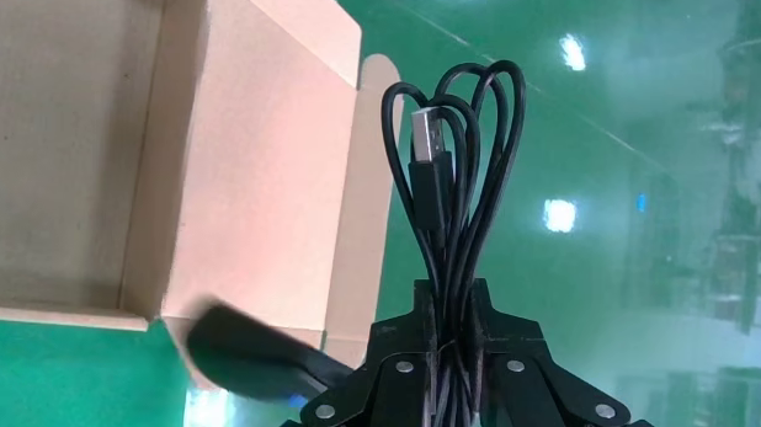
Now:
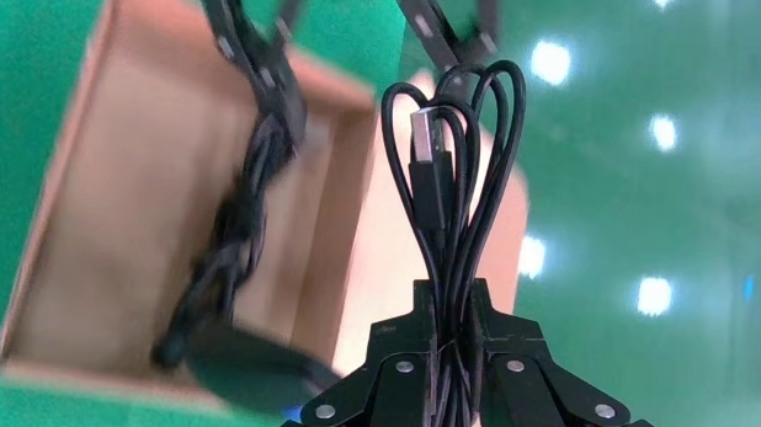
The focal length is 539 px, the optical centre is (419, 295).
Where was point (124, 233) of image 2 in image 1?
out of view
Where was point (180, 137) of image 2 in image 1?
out of view
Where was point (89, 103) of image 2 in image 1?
out of view
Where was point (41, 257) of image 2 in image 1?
out of view
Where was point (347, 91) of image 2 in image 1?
out of view
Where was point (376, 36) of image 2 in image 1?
out of view
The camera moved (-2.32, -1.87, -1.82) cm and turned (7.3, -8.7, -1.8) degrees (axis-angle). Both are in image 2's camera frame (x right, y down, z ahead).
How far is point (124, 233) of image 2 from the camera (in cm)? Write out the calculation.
In image 1: out of view, so can't triangulate
Estimated depth ≈ 34.3 cm
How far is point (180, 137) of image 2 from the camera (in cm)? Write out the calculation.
In image 1: out of view, so can't triangulate
Estimated depth ≈ 36.0 cm
